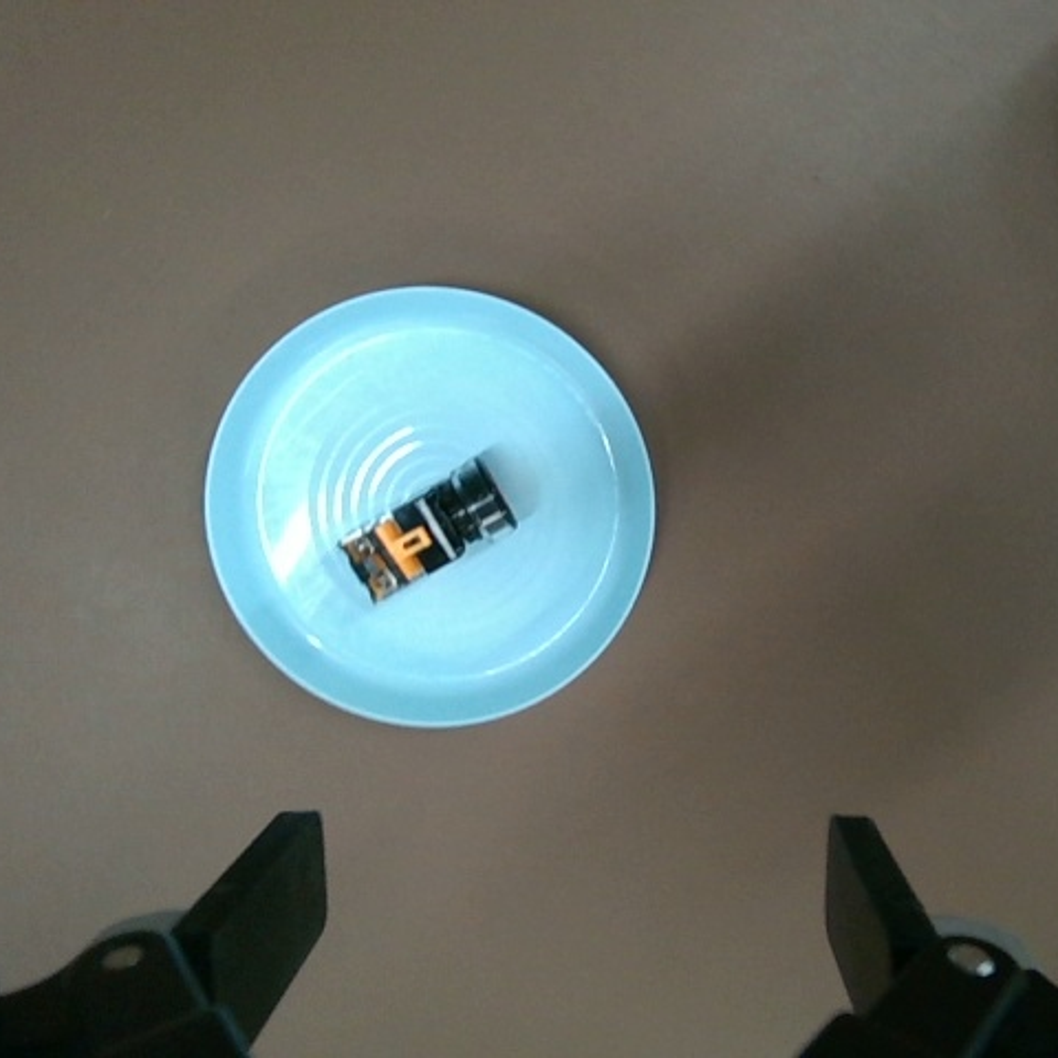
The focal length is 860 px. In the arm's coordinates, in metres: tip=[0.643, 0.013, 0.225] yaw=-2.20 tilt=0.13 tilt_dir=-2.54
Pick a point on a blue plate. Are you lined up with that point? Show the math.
Blue plate: pixel (560, 642)
Going straight down, the gripper lands at: (549, 615)
Offset right in the image: about 0.005 m
Offset up in the image: about -0.011 m
Image right, in the arm's axes = (cos(yaw), sin(yaw)) = (cos(-2.20), sin(-2.20)) = (-0.589, -0.808)
Image up, in the arm's axes = (-sin(yaw), cos(yaw)) = (0.808, -0.589)
Move = offset right * image right + offset up * image up = 0.005 * (-0.589, -0.808) + (-0.011) * (0.808, -0.589) = (-0.012, 0.002) m
Target = tip + move = (0.643, 0.013) + (-0.012, 0.002) = (0.631, 0.015) m
Length of the move = sqrt((-0.012)^2 + 0.002^2) = 0.012 m
Lined up (within 0.02 m)? 0.012 < 0.02, so yes
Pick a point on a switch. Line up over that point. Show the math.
Switch: pixel (428, 534)
Going straight down, the gripper lands at: (549, 615)
Offset right in the image: about -0.047 m
Offset up in the image: about 0.042 m
Image right, in the arm's axes = (cos(yaw), sin(yaw)) = (cos(-2.20), sin(-2.20)) = (-0.589, -0.808)
Image up, in the arm's axes = (-sin(yaw), cos(yaw)) = (0.808, -0.589)
Move = offset right * image right + offset up * image up = -0.047 * (-0.589, -0.808) + 0.042 * (0.808, -0.589) = (0.062, 0.013) m
Target = tip + move = (0.643, 0.013) + (0.062, 0.013) = (0.705, 0.026) m
Length of the move = sqrt(0.062^2 + 0.013^2) = 0.063 m
Lined up already (within 0.02 m)? 0.063 >= 0.02, so no
